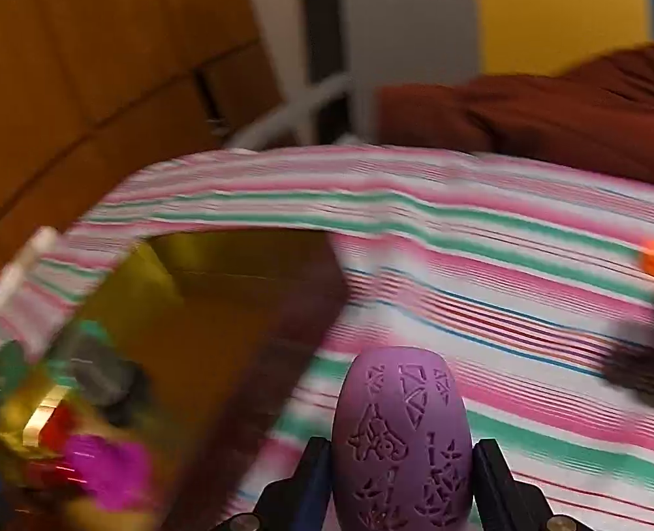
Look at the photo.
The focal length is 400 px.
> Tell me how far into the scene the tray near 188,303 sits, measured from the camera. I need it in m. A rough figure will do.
0.36 meters
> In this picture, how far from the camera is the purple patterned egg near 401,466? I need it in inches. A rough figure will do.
4 inches
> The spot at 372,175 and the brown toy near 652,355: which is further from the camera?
The spot at 372,175
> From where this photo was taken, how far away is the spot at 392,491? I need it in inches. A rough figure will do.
4 inches
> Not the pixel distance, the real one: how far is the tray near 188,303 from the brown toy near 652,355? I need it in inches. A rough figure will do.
15 inches
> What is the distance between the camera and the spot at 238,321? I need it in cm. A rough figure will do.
32 centimeters
